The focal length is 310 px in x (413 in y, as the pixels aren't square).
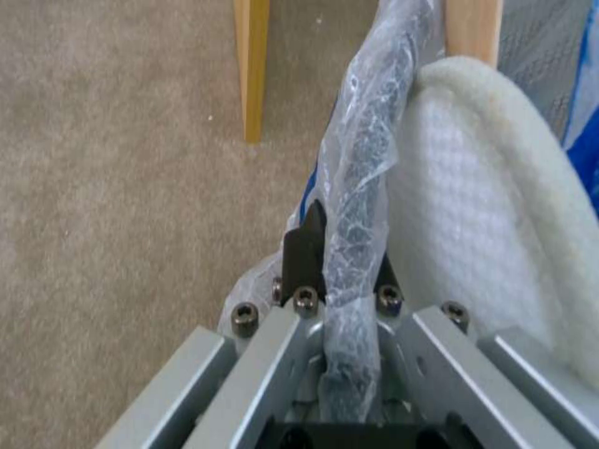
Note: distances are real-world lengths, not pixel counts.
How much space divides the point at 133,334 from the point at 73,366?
0.207 feet

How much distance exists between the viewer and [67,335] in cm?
34.8

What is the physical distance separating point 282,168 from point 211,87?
0.182m

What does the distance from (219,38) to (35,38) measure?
0.320m

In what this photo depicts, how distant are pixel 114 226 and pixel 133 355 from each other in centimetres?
14.0

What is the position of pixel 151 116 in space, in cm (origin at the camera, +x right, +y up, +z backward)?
(-24.3, 13.5, -50.0)

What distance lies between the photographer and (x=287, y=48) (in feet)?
2.093

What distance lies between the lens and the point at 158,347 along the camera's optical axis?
0.358 m

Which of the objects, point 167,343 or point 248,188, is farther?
point 248,188

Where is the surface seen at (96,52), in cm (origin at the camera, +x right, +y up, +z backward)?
(-36.5, 23.4, -54.3)

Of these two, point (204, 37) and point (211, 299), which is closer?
point (211, 299)

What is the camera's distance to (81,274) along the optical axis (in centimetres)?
37.8

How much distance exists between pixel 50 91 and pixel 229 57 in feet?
0.980

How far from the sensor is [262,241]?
440 mm

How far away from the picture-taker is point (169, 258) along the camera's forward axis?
0.406 metres

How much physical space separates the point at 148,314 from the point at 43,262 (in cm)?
14.4

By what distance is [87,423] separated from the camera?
1.040 ft

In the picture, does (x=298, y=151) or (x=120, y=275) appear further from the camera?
(x=298, y=151)

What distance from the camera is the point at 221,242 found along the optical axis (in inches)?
16.80

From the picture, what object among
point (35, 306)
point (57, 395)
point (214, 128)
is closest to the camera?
point (57, 395)

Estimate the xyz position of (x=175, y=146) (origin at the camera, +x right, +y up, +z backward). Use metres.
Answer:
(-0.197, 0.096, -0.483)

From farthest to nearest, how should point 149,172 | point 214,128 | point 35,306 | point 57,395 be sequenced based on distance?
point 214,128 > point 149,172 > point 35,306 > point 57,395

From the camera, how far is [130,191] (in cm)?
43.7
